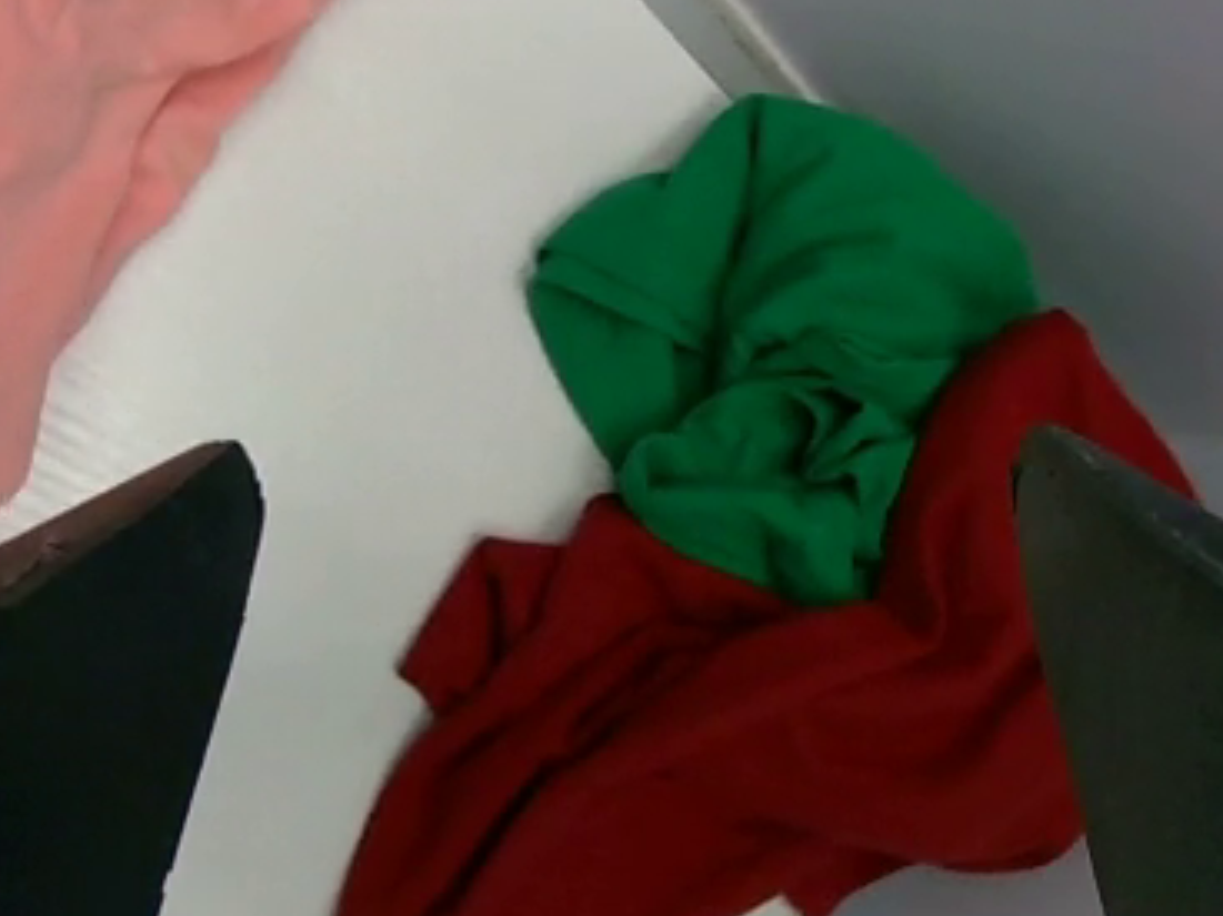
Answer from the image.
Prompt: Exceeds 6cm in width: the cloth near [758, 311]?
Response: Yep

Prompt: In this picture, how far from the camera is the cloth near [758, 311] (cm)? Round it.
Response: 42

